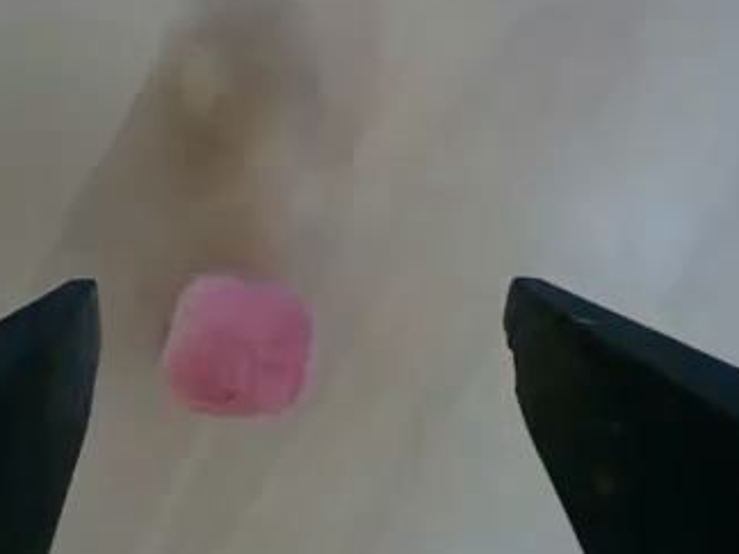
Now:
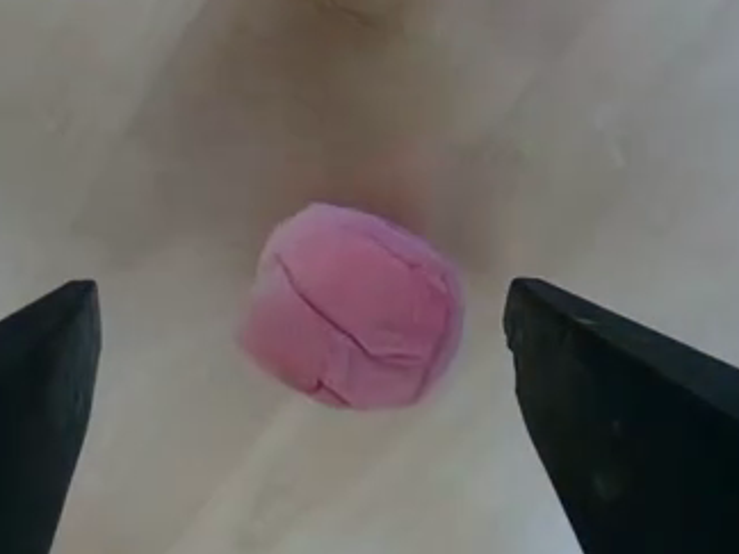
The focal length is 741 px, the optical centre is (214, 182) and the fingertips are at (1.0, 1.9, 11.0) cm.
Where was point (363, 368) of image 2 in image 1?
[261, 378]
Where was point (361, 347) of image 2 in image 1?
[258, 364]
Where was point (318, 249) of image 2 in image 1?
[222, 300]
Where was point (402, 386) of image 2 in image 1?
[284, 387]
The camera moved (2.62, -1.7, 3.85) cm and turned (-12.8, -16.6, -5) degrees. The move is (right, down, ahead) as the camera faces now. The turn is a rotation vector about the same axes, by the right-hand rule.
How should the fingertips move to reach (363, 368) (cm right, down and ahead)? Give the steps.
Match in image 1: (261, 378)
Lens distortion: small
Corrected for the turn = (261, 378) rotated by (12.8, 16.6, 5) degrees = (471, 227)
Parallax in y = 227 − 368 = -141 px
Pixels from centre = 227 − 182 = 45 px
Depth = (focal length × move down − pixels from centre × move ahead) / parallax = (741 × (-1.7) − 45 × 3.85) / (-141) = (-1259.7 − 173.25) / (-141) = -1432.95 / (-141) = 10.2 cm
Right of the camera = (x − centre x) × depth / focal length = (363 − 214) × 10.2 / 741 = 2.1 cm
Down from the camera = (y − centre y) × depth / focal length = (368 − 182) × 10.2 / 741 = 2.6 cm
Offset = (right, down, depth) − fingertips = (2.1, 2.6, 10.2) − (1.0, 1.9, 11.0) = (1.1, 0.7, -0.8) cm
Would closing now pinch that exact spot? yes
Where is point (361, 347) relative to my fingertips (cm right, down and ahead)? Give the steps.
Match in image 1: (258, 364)
Lens distortion: small
Corrected for the turn = (258, 364) rotated by (12.8, 16.6, 5) degrees = (470, 212)
Parallax in y = 212 − 347 = -135 px
Pixels from centre = 212 − 182 = 30 px
Depth = (focal length × move down − pixels from centre × move ahead) / parallax = (741 × (-1.7) − 30 × 3.85) / (-135) = (-1259.7 − 115.5) / (-135) = -1375.2 / (-135) = 10.2 cm
Right of the camera = (x − centre x) × depth / focal length = (361 − 214) × 10.2 / 741 = 2.0 cm
Down from the camera = (y − centre y) × depth / focal length = (347 − 182) × 10.2 / 741 = 2.3 cm
Offset = (right, down, depth) − fingertips = (2.0, 2.3, 10.2) − (1.0, 1.9, 11.0) = (1.0, 0.4, -0.8) cm
Would closing now pinch that exact spot? yes
